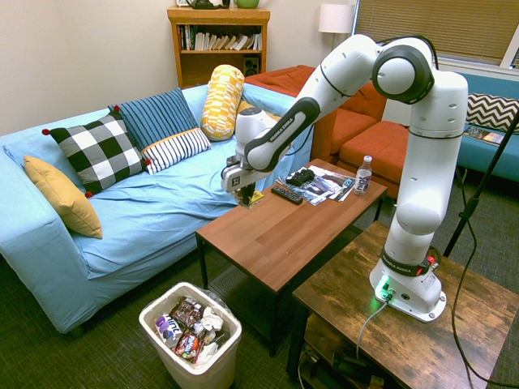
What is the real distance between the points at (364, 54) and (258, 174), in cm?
51.1
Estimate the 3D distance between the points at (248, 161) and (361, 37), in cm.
39.7
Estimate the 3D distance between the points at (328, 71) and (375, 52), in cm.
10.2
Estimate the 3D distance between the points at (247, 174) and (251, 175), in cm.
1.7
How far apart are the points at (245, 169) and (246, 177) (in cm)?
3.0
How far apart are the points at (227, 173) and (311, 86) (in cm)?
37.3
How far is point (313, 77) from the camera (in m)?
0.773
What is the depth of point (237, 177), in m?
1.026
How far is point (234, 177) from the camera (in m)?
1.017
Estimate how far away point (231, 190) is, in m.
1.033
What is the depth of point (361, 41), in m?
0.686
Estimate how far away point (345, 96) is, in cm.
76.8
